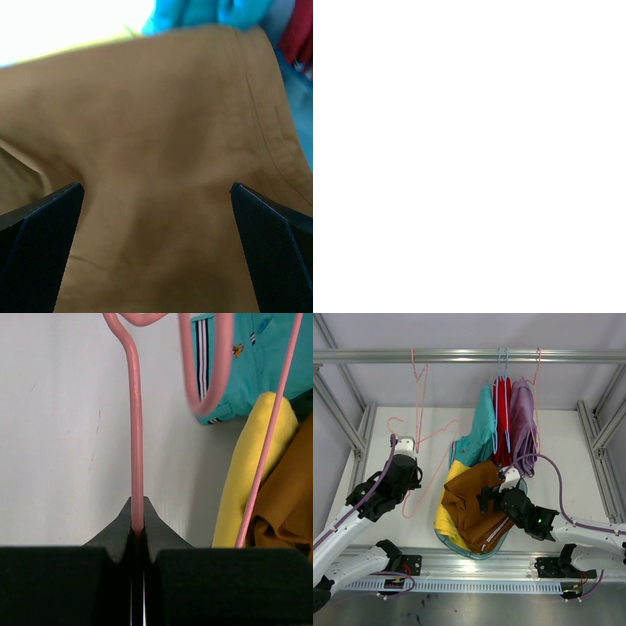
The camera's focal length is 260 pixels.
How far is the yellow cloth @ x=249, y=476 from me, looking through this camera in meters? Number only.
=> 0.229
How do the spot at pixel x=22, y=569 and the spot at pixel x=44, y=504 compare, which is closer to the camera?
=> spot at pixel x=22, y=569
Please compute the straight-line distance between the spot at pixel x=60, y=354 and the yellow cloth @ x=249, y=476. (in meters) Number only.
=> 0.355
Depth of the spot at pixel x=60, y=354 from the viewer in meters? Number only.
=> 0.404
Tell me the distance from the camera to the spot at pixel x=87, y=377. (in meters) Number only.
=> 0.400
At what distance from the camera does the spot at pixel x=175, y=470 appear in meters? Number only.
=> 0.385
